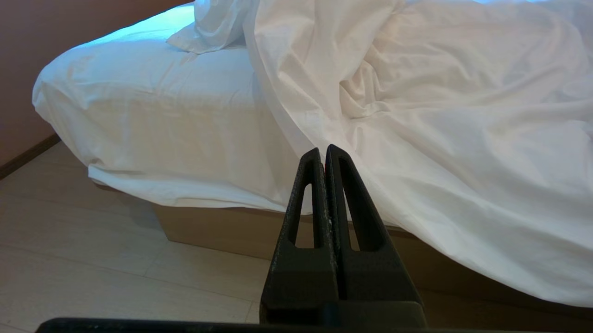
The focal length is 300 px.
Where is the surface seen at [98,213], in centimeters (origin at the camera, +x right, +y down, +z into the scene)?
(-71.0, 15.7, 106.3)

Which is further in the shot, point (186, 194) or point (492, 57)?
point (186, 194)

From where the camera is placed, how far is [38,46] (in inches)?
52.35

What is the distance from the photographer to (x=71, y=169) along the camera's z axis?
124.7 centimetres

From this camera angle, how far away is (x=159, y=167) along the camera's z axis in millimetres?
668

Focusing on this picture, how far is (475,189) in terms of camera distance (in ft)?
1.185

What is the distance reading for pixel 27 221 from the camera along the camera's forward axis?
106.3 cm

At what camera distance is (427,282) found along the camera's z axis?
2.486 ft

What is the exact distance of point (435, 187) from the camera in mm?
377

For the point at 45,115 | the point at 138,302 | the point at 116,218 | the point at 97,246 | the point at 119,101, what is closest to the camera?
the point at 119,101

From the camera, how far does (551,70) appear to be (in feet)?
1.394

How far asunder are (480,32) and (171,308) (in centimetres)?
93.6

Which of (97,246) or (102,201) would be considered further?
(102,201)

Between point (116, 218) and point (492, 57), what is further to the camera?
point (116, 218)

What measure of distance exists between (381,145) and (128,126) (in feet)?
1.704

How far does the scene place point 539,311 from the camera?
2.386 ft

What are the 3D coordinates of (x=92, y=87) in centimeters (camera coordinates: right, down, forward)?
(-42.1, -17.0, 61.4)

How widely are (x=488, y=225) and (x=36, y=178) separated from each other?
5.136 feet

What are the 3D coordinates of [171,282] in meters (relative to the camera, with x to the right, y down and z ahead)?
(-0.362, 0.322, 0.857)

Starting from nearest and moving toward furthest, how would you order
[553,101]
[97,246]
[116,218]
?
[553,101], [97,246], [116,218]

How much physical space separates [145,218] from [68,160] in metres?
0.575

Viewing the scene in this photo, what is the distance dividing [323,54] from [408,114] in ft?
0.489

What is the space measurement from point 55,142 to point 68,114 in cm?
102.2
